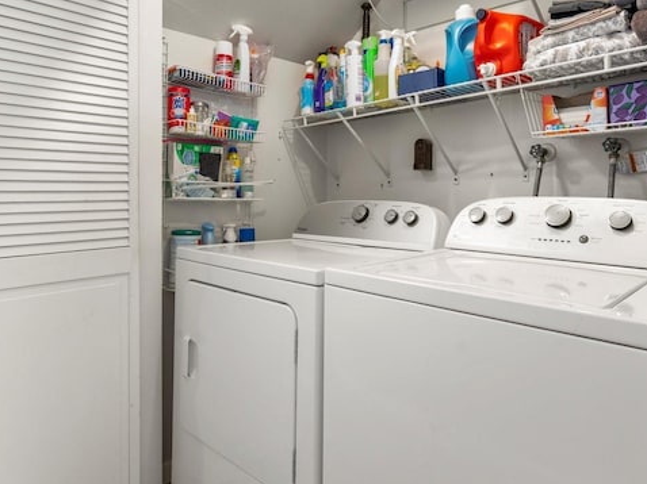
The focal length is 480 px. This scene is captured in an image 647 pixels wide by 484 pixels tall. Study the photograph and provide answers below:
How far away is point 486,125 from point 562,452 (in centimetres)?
145

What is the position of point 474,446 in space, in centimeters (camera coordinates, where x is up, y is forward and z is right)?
(-43, 101, 32)

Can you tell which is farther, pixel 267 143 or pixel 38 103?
pixel 267 143

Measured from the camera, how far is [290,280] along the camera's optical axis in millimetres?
1426

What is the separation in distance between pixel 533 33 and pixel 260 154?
1379mm

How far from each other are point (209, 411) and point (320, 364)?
24.9 inches

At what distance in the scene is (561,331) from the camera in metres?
0.87

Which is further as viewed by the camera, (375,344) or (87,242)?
(87,242)

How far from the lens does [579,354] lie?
842 millimetres

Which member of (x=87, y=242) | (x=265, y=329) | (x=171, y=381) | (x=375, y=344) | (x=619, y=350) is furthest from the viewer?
(x=171, y=381)

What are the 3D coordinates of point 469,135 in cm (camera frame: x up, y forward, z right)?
(47, 206, 64)

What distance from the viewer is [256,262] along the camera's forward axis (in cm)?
156

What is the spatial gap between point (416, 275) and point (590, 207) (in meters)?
0.63

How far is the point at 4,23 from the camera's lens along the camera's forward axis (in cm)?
157

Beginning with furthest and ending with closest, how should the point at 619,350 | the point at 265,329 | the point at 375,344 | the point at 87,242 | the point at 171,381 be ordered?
the point at 171,381 > the point at 87,242 > the point at 265,329 > the point at 375,344 > the point at 619,350

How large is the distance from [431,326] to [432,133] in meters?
1.23

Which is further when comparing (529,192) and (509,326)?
(529,192)

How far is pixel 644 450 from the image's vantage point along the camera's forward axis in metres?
0.77

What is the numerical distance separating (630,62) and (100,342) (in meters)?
2.02

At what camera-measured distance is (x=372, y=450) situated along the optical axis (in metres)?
1.23

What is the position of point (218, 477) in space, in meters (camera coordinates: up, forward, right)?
(-0.83, 1.76, -0.36)

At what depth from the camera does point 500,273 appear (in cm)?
124

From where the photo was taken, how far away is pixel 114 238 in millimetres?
1868
